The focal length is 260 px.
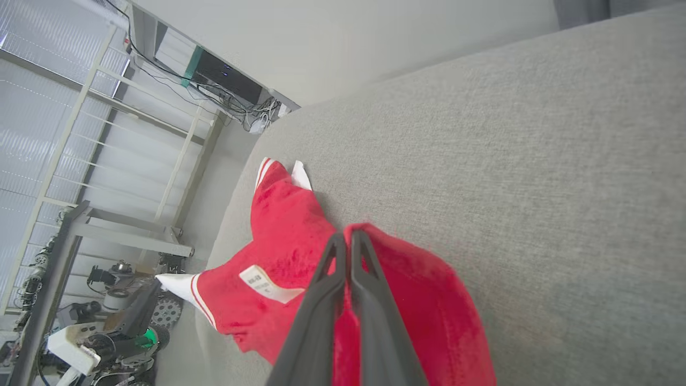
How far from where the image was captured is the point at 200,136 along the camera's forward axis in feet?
7.621

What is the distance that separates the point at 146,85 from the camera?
201.5 centimetres

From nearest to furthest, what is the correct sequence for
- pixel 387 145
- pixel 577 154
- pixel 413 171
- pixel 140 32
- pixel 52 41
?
pixel 577 154 < pixel 413 171 < pixel 387 145 < pixel 140 32 < pixel 52 41

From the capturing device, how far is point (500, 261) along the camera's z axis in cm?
15.0

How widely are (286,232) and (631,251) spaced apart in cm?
23.2

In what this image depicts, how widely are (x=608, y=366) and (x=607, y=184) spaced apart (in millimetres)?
86

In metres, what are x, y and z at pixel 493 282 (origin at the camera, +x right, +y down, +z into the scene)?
(0.085, 0.039, 0.148)

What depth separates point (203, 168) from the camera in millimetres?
2386

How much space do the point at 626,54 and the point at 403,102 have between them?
16.9 centimetres

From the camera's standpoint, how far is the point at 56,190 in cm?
185.5

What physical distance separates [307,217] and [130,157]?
99.14 inches

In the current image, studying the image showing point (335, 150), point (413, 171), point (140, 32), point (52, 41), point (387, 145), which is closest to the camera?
point (413, 171)

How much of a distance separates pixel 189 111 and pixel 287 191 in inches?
95.69

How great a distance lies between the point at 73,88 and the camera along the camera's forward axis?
1783mm

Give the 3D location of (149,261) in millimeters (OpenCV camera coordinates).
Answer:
(-1560, 391, 2111)

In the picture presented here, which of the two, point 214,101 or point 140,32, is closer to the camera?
point 140,32

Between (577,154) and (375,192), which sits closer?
(577,154)

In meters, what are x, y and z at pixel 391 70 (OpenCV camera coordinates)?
(0.129, -0.378, 0.699)

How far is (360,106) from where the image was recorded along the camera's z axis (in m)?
0.335

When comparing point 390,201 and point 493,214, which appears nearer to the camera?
point 493,214

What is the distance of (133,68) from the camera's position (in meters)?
1.944

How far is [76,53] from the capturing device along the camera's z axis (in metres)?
1.746

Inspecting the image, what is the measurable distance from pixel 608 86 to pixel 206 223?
2147mm
